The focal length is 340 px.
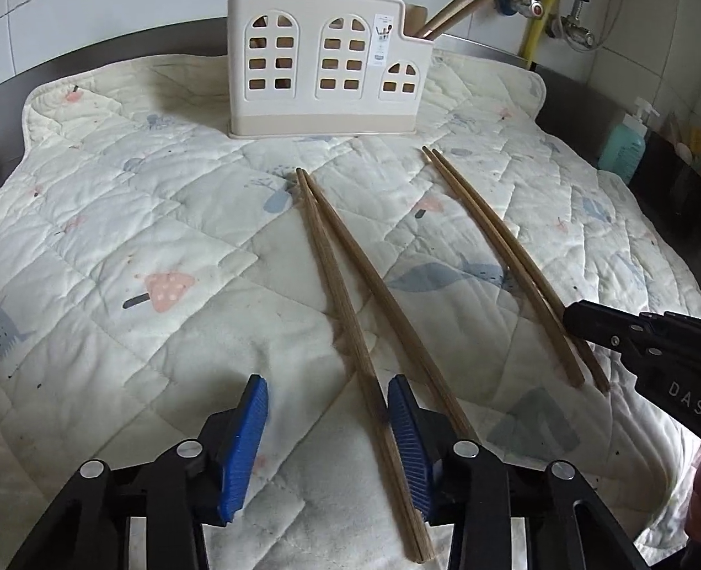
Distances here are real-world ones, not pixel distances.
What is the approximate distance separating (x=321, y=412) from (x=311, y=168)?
18.8 cm

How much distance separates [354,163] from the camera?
0.262 meters

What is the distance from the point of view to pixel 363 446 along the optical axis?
0.118 metres

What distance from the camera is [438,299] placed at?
172 mm

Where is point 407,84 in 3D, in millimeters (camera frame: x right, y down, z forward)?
(59, -197, 290)

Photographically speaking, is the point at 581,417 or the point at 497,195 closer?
the point at 581,417

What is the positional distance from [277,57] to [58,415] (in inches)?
11.41

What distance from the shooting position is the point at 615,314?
13.7cm

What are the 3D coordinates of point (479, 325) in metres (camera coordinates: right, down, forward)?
(0.066, 0.020, 0.165)

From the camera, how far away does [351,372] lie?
0.139 meters

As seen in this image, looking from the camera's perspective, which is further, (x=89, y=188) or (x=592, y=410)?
(x=89, y=188)

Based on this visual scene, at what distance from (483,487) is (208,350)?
11.8cm

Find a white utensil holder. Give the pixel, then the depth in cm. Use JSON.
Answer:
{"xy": [319, 62], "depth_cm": 24.6}

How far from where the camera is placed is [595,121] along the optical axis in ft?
1.611

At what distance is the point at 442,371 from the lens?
144 mm

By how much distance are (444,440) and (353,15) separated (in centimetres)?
30.0

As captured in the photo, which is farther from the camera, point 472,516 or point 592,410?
point 592,410

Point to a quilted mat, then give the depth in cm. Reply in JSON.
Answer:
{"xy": [103, 249], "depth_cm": 16.5}

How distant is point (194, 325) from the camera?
0.465ft
